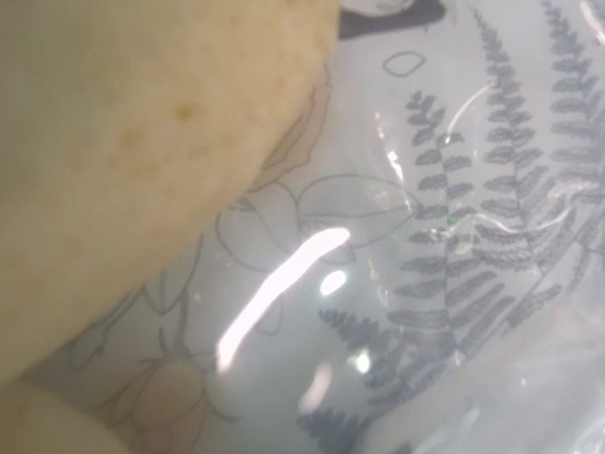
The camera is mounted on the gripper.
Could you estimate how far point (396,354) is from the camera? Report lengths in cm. Its depth is about 10.1 cm.
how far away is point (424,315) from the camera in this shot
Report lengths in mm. 101 mm or so.
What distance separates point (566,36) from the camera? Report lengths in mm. Point (566,36) sits about 101 mm away.
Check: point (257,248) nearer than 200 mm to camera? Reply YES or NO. YES.
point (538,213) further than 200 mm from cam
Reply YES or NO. NO.
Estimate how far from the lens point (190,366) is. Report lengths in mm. It's roughly 94 mm from the lens.
